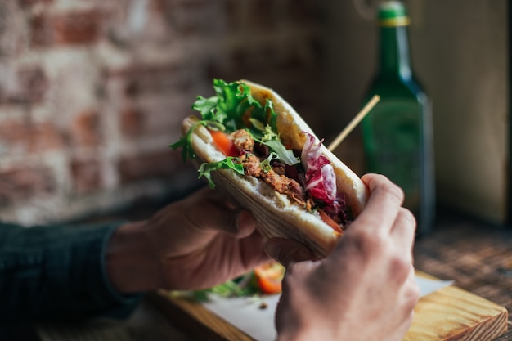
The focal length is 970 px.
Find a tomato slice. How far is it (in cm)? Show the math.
Location: (270, 277)
Endpoints: (270, 262), (270, 293)
Size in pixels = 293 - 262 = 31 px
Actual size ≈ 3.1 cm
Depth = focal length · actual size / size in pixels = 970 · 3.1 / 31 = 97.0 cm
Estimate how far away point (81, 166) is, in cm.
122.8
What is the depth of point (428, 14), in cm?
114.6
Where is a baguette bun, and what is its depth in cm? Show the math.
Location: (268, 198)
Endpoints: (191, 116), (339, 235)
Size in pixels = √((339 - 191)² + (235 - 116)²) = 190 px
Actual size ≈ 15.1 cm
Depth = focal length · actual size / size in pixels = 970 · 15.1 / 190 = 77.1 cm
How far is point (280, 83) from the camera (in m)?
1.35
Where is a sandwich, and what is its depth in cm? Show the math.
Location: (272, 164)
Endpoints: (197, 99), (344, 228)
Size in pixels = √((344 - 197)² + (228 - 99)²) = 196 px
Actual size ≈ 15.9 cm
Depth = focal length · actual size / size in pixels = 970 · 15.9 / 196 = 78.7 cm
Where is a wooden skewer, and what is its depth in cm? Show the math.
Location: (354, 123)
Endpoints: (329, 150), (378, 95)
Size in pixels = √((378 - 329)² + (150 - 95)²) = 74 px
Actual size ≈ 6.4 cm
Depth = focal length · actual size / size in pixels = 970 · 6.4 / 74 = 83.9 cm
